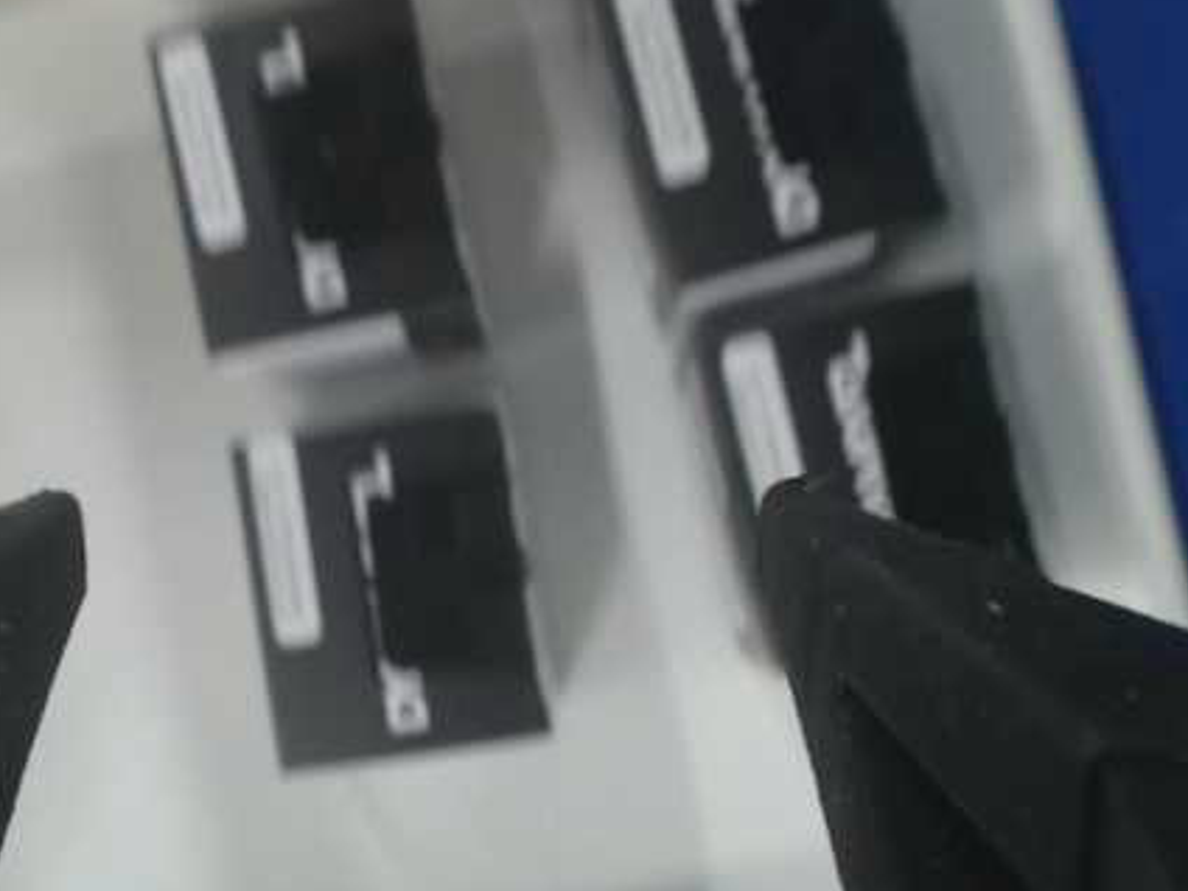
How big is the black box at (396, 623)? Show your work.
Real span ~ 5.5 cm
Edge pixels: (367, 429), (415, 750)
Apparent span = sqrt((415 - 367)**2 + (750 - 429)**2) = 325 px
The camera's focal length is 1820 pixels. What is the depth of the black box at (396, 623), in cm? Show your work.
Depth = focal length * real span / apparent span = 1820 * 5.5 / 325 = 30.8 cm
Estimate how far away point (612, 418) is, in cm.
36.0
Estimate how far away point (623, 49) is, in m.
0.308
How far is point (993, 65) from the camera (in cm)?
32.7
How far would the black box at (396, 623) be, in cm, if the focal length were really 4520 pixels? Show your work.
Depth = focal length * real span / apparent span = 4520 * 5.5 / 325 = 76.5 cm
